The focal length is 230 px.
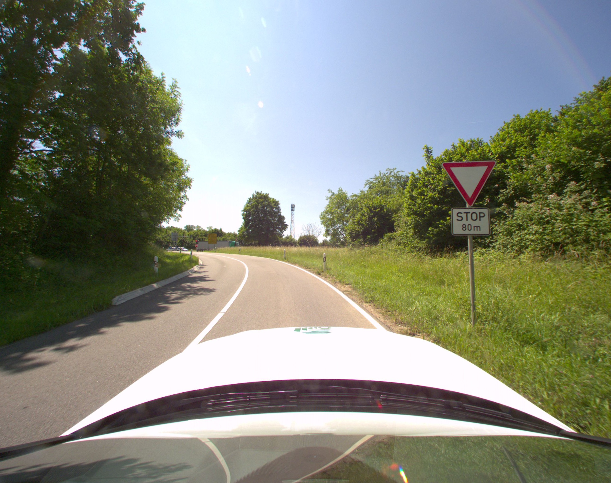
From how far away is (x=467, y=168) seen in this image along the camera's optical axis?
12.3ft

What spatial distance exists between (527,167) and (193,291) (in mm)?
12355

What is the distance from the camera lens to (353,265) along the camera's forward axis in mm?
13380

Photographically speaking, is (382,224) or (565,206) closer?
(565,206)

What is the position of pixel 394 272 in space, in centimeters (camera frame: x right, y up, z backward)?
(366, -141, -995)

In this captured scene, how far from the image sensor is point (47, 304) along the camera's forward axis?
18.5ft

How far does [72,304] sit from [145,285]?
253cm

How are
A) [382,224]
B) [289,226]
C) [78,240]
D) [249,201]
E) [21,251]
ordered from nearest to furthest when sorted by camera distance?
[21,251], [78,240], [382,224], [249,201], [289,226]

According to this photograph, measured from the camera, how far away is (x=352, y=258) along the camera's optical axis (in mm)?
15466

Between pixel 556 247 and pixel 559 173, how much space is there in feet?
13.8

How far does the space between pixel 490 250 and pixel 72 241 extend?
1718 centimetres

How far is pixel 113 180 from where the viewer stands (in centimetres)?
995

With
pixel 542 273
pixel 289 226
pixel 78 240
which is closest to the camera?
pixel 542 273

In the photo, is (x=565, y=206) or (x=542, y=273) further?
(x=565, y=206)

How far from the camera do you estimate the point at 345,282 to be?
28.4 feet

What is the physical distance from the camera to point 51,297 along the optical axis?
244 inches

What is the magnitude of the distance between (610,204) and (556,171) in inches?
85.6

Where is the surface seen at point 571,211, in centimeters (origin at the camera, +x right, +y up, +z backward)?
(726, 79, -635)

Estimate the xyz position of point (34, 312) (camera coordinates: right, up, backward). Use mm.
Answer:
(-5411, -1408, -4487)

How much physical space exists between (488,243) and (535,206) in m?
2.50

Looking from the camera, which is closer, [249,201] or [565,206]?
[565,206]

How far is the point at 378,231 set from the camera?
21670 millimetres

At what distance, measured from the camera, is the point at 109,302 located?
19.9ft
